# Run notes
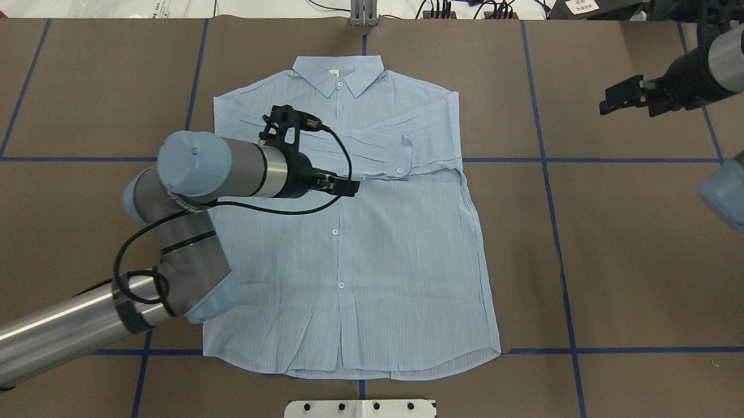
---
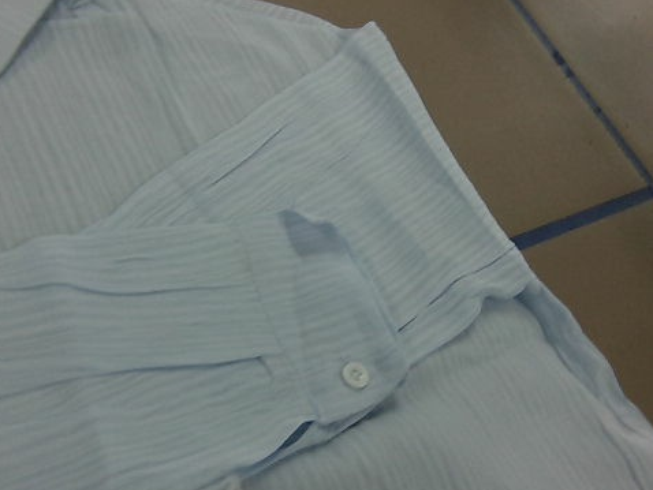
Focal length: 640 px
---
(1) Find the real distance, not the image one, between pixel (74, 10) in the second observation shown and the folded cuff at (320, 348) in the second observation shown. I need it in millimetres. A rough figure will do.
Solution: 225 mm
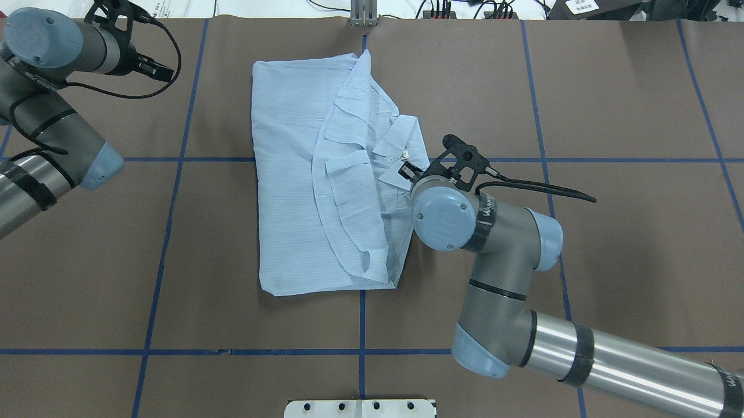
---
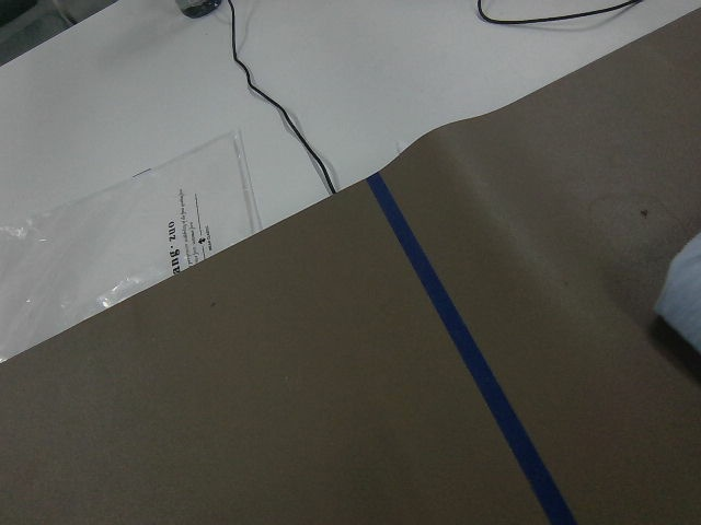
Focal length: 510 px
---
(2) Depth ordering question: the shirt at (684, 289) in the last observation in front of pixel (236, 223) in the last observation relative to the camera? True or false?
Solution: true
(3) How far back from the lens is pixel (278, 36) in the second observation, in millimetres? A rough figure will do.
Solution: 395 mm
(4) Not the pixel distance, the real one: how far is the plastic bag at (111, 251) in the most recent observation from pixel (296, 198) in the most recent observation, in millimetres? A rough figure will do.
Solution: 213 mm
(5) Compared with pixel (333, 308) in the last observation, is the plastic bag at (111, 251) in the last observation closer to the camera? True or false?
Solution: false
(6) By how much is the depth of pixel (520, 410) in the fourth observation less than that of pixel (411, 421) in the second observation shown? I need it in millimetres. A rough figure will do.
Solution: 43 mm
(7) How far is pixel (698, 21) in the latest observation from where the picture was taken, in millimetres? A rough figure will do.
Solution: 332 mm
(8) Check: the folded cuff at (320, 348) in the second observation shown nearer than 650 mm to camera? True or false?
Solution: true
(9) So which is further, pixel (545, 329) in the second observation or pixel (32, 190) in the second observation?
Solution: pixel (545, 329) in the second observation
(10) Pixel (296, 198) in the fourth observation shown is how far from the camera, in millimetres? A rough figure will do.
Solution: 505 mm
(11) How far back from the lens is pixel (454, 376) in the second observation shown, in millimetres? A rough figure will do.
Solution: 317 mm
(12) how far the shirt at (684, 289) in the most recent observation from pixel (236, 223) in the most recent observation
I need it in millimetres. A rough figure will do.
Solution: 387 mm
